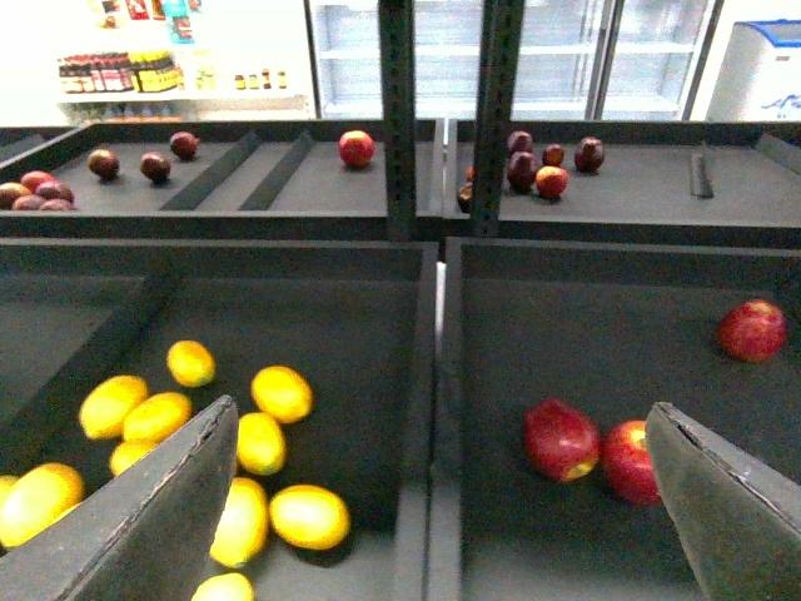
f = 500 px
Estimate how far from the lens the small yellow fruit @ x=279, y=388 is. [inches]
24.9 inches
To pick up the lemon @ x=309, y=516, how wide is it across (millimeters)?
78 millimeters
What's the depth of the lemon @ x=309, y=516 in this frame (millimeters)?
483 millimeters
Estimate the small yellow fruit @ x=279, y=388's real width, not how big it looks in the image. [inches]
3.4 inches
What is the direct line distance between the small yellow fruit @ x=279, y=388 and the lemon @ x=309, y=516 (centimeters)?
19.0 centimeters
